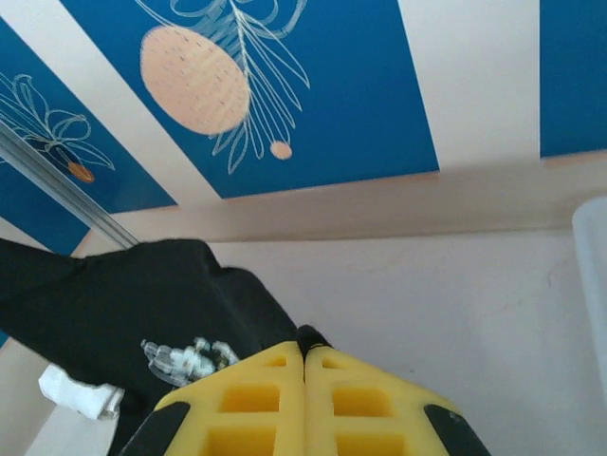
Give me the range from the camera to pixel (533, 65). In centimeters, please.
39.2 cm or so.

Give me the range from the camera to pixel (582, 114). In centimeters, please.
41.7 cm or so.

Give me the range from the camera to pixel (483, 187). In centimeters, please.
53.7 cm or so.

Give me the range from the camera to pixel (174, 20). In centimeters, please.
46.7 cm or so.

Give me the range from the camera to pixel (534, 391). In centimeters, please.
42.6 cm or so.

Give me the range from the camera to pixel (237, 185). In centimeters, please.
69.5 cm or so.

